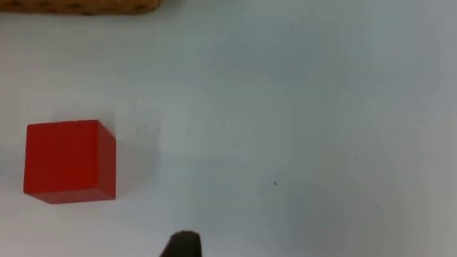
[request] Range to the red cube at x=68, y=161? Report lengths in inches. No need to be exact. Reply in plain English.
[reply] The z-distance from the camera to the red cube at x=68, y=161 is 14 in.
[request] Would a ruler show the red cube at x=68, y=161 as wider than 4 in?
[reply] Nope.
